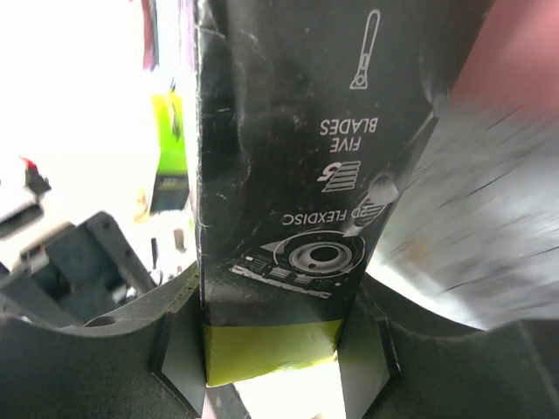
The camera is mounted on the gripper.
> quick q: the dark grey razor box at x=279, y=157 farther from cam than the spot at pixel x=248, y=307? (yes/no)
no
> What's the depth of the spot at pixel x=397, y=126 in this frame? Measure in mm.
roughly 67 mm
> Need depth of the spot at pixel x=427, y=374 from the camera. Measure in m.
roughly 0.053 m
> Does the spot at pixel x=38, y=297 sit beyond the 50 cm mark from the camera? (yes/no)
no
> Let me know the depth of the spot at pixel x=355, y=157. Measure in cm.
roughly 7.0 cm
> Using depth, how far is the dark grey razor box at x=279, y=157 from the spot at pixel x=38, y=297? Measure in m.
roughly 0.293 m
